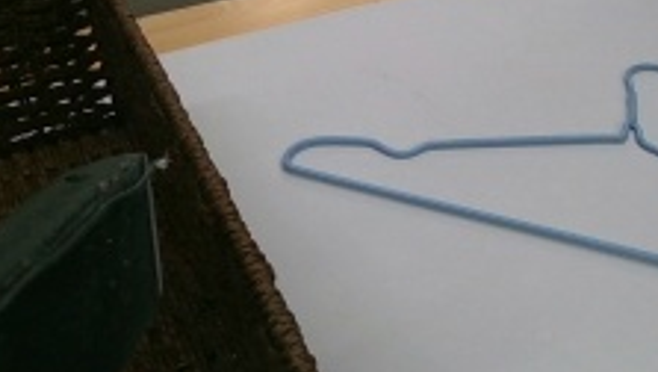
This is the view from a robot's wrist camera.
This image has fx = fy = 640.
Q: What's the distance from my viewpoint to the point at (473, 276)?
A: Around 12.6 inches.
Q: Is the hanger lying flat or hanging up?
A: The hanger is lying flat on the white surface.
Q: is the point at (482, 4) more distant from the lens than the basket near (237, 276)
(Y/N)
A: Y.
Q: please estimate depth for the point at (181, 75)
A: Around 17.6 inches.
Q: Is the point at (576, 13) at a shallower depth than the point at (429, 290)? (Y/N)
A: N.
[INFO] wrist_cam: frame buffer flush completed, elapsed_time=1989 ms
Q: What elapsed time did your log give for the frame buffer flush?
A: The log gave an elapsed time of 1989 ms.
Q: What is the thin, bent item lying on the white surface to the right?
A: A clothes hanger.
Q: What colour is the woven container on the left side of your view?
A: The woven container is dark brown.
